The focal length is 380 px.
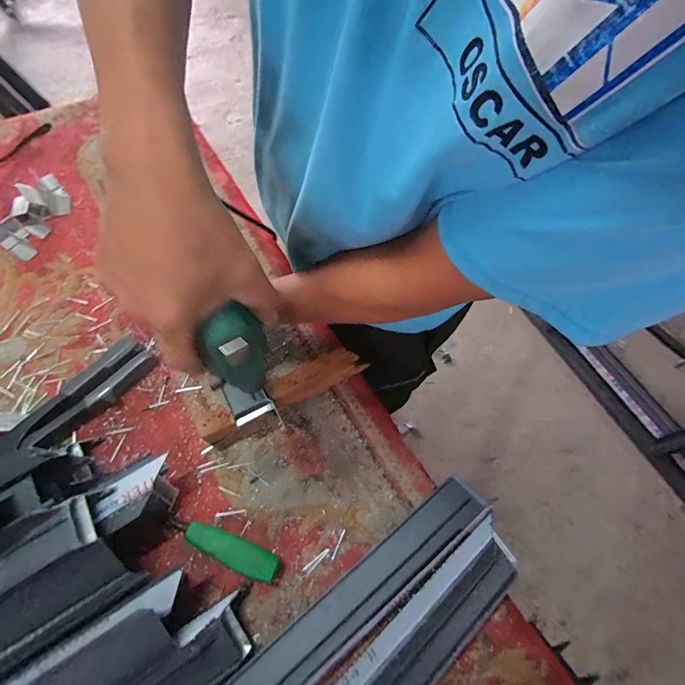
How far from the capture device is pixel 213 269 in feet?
0.785

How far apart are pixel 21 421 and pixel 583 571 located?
151.9 cm

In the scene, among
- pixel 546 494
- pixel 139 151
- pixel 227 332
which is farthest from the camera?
pixel 546 494

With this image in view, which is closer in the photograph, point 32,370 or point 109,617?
point 109,617

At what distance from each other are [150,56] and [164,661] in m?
0.484

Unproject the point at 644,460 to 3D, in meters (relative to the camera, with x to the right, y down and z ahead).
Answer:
(1.054, 0.414, 1.334)

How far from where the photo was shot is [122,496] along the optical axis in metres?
0.403

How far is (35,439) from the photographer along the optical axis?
460 millimetres

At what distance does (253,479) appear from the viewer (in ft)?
1.541

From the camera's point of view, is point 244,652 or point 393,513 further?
point 393,513

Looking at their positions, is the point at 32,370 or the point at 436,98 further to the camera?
the point at 32,370

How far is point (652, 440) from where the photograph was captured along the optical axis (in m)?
1.337

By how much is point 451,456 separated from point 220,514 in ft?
3.193

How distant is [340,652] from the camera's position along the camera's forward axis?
371 millimetres

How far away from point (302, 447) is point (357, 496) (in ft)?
0.300

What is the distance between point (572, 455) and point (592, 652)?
0.574 meters

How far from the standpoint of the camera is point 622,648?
1104 millimetres

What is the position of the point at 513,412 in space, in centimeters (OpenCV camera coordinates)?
(62.3, 25.6, 139.6)

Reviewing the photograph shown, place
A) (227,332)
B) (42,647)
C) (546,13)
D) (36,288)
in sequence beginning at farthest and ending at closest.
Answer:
(36,288), (42,647), (227,332), (546,13)

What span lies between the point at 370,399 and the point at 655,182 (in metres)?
0.406

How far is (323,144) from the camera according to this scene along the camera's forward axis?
24.6 cm

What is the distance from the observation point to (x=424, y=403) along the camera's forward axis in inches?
54.41

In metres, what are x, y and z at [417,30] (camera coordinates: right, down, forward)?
(0.035, -0.144, 0.176)
